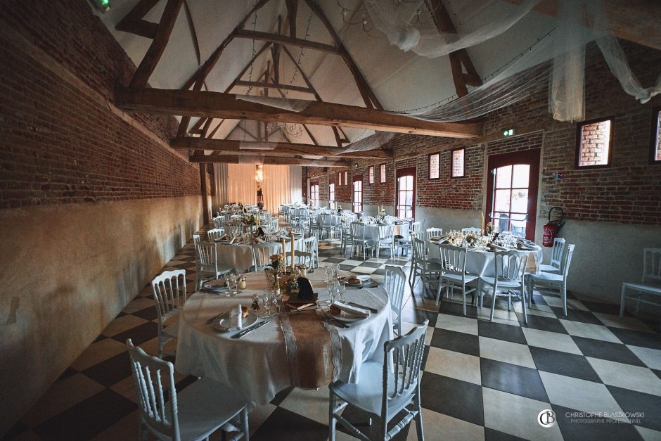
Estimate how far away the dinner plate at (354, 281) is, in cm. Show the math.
Edge pixels: (340, 282), (372, 280)
Physical span across the view ~ 27.8 cm
Span in pixels = sqrt((372 - 340)**2 + (282 - 280)**2) = 32 px
Focal length ~ 270 px
Depth = focal length * physical span / span in pixels = 270 * 27.8 / 32 = 234.6 cm
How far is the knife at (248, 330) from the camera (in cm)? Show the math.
Edge pixels: (231, 338), (267, 320)
Physical span across the view ~ 23.1 cm
Span in pixels = sqrt((267 - 231)**2 + (338 - 320)**2) = 40 px
Depth = focal length * physical span / span in pixels = 270 * 23.1 / 40 = 155.9 cm
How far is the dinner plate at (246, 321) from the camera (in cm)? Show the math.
Edge pixels: (212, 322), (257, 322)
Physical span across the view ~ 26.2 cm
Span in pixels = 257 - 212 = 45 px
Depth = focal length * physical span / span in pixels = 270 * 26.2 / 45 = 157.2 cm
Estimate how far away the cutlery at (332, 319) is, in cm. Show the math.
Edge pixels: (318, 304), (349, 326)
Physical span across the view ~ 23.5 cm
Span in pixels = sqrt((349 - 318)**2 + (326 - 304)**2) = 38 px
Depth = focal length * physical span / span in pixels = 270 * 23.5 / 38 = 167.0 cm
